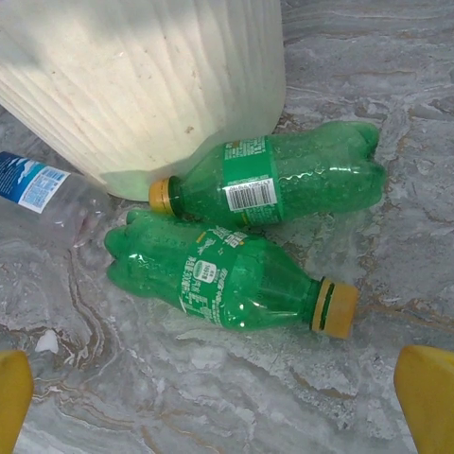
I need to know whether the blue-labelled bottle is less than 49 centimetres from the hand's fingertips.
yep
